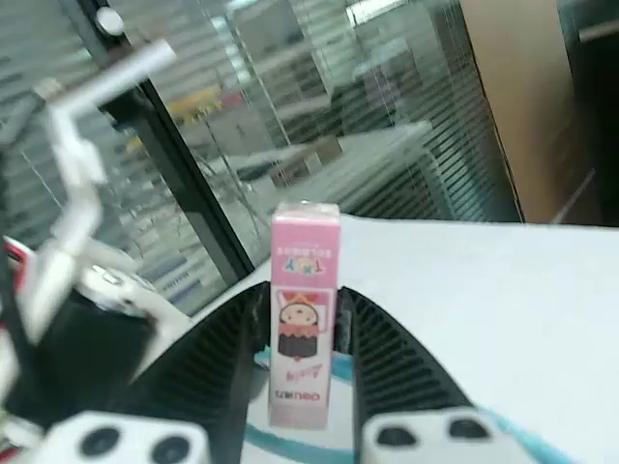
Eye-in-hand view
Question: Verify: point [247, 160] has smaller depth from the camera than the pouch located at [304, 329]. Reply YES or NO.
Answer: NO

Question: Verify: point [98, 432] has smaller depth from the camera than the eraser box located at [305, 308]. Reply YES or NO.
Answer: YES

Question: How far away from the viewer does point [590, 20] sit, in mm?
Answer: ~1480 mm

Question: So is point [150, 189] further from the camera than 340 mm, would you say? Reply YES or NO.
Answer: YES

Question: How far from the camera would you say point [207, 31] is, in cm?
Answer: ~70.9 cm

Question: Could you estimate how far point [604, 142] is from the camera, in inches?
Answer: ~62.7 in

